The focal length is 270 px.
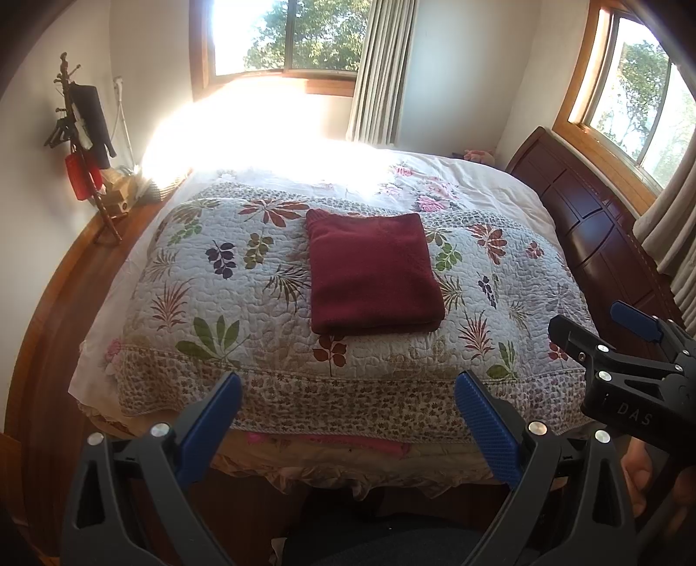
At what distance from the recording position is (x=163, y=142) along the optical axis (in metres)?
1.738

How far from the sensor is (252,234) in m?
0.559

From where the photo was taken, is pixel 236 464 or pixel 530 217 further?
pixel 530 217

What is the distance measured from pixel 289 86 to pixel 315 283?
1.973 m

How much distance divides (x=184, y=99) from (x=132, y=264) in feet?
6.047

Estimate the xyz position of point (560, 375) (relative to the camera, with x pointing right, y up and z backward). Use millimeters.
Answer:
(528, -195, -488)

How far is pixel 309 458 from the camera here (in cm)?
57.3

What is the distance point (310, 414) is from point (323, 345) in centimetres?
15.2

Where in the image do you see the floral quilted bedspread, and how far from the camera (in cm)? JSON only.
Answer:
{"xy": [209, 278], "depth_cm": 47.6}

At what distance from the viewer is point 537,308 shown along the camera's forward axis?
615 mm

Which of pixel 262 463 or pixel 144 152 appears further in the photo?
pixel 144 152

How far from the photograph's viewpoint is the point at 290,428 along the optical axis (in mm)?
491

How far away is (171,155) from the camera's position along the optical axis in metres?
1.846

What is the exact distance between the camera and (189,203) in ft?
1.976

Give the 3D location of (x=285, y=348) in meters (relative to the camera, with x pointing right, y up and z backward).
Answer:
(-0.112, -0.091, -0.463)

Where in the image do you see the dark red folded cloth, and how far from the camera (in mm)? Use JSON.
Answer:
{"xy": [372, 271], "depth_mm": 476}

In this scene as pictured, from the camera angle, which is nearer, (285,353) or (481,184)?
(285,353)

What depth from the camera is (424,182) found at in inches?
46.91

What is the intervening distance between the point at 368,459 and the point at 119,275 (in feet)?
3.421
